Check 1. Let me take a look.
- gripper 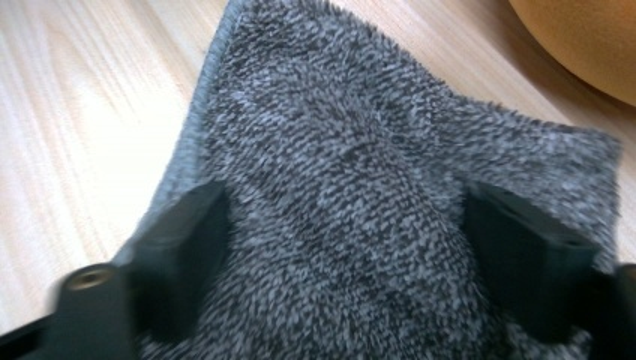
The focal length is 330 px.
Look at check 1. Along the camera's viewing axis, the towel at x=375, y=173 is 9.4 cm out.
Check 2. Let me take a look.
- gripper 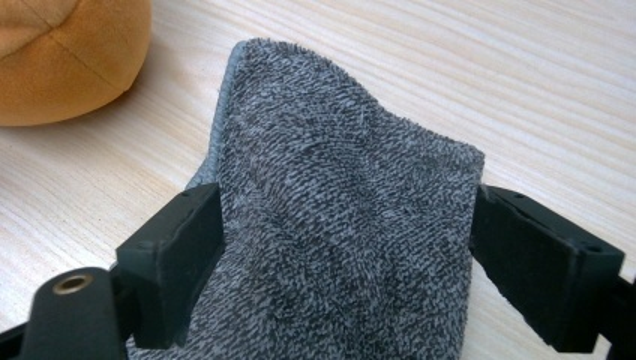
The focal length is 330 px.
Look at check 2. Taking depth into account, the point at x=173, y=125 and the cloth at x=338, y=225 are 11.1 cm apart.
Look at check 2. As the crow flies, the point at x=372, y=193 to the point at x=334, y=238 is 2.3 cm.
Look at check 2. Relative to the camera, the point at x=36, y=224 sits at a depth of 15.0 cm.
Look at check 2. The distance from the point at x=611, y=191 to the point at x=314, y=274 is 16.4 cm.
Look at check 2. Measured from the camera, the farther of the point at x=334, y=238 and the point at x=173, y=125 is the point at x=173, y=125.
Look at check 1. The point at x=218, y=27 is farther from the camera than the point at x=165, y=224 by 4.8 cm.
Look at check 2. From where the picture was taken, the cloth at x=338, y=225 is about 11.8 cm away.
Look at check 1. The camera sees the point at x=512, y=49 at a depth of 13.0 cm.
